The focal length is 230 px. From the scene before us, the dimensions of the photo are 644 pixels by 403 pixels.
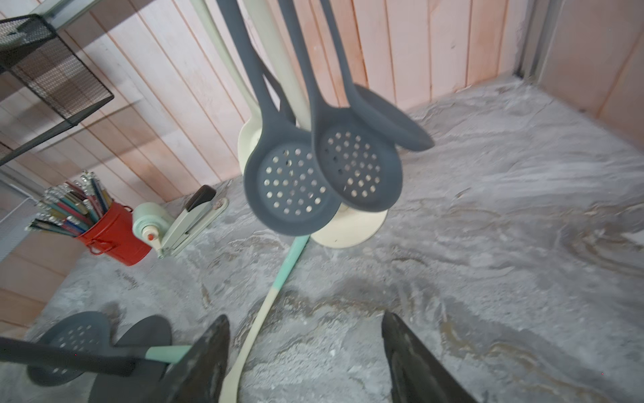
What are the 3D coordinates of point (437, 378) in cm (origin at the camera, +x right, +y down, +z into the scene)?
(3.5, 4.6, 6.1)

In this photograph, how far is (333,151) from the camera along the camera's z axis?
0.702 feet

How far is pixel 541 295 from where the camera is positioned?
0.700ft

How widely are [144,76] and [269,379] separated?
1.800 ft

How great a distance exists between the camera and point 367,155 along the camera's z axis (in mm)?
227

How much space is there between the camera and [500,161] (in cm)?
31.6

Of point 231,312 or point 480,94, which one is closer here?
point 231,312

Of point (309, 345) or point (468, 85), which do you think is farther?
point (468, 85)

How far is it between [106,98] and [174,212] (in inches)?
10.63

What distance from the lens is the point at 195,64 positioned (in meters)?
0.440

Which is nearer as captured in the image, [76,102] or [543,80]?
[543,80]

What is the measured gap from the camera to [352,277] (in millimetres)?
297

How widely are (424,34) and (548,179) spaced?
11.62 inches

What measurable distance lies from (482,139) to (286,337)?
395 millimetres

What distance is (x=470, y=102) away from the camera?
41.0 cm

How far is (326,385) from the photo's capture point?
0.235m

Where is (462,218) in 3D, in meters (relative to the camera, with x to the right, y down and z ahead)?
(0.197, 0.024, 0.287)

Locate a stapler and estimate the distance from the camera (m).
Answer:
(190, 223), 0.474 m
